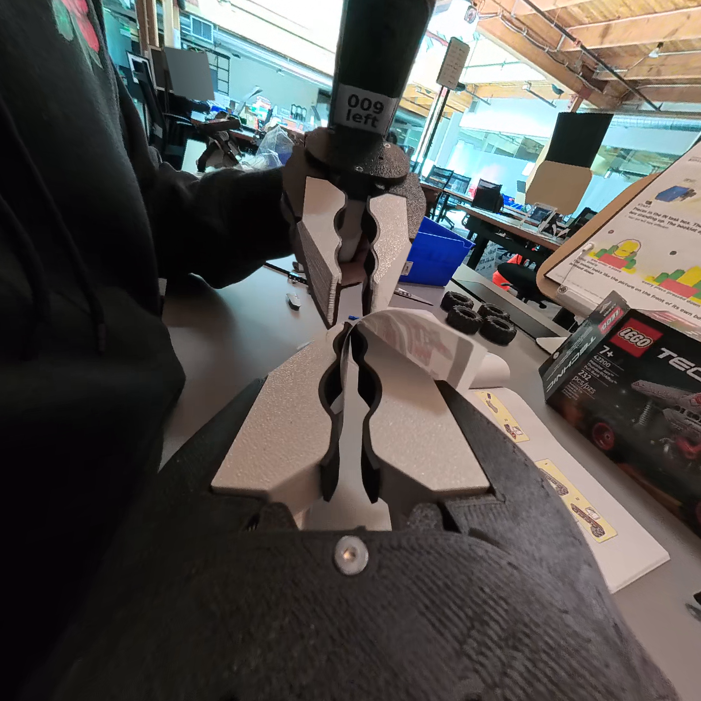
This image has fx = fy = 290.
Pixel (685, 524) appears at a camera distance of twenty-seven centimetres.
In camera coordinates, pixel (189, 414) has a depth of twenty-two centimetres.
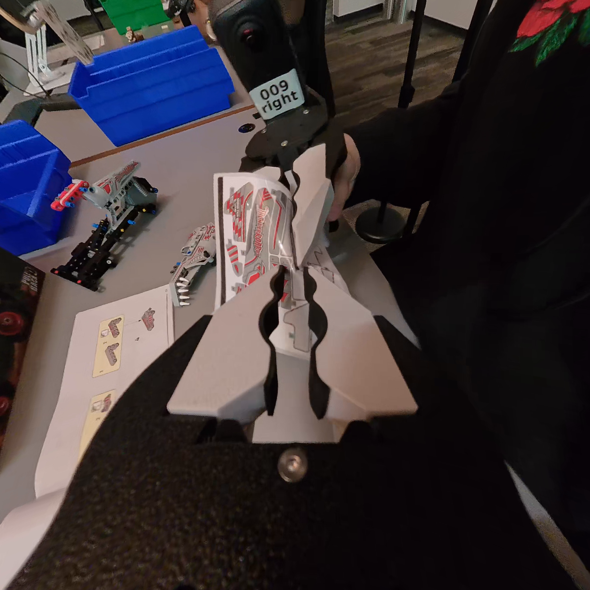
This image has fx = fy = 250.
Pixel (357, 21) appears at a camera distance of three hundred centimetres.
In camera coordinates, pixel (527, 265) has a depth of fifteen centimetres.
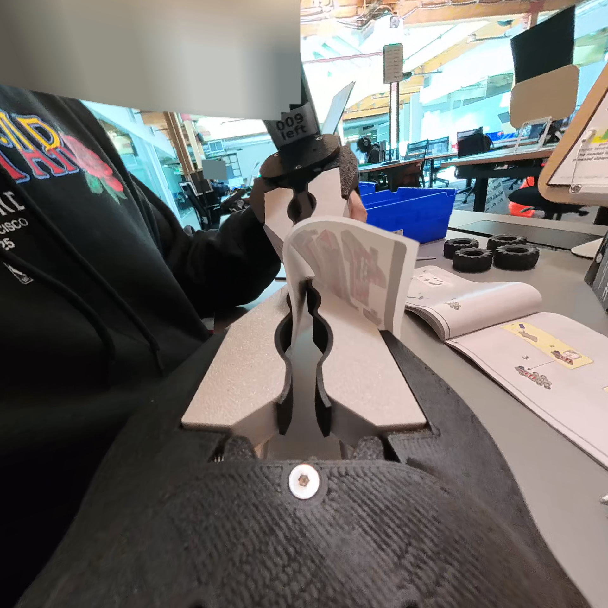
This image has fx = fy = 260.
Pixel (83, 302) appears at a camera distance of sixteen centimetres.
In camera coordinates, pixel (61, 397) has a depth of fourteen centimetres.
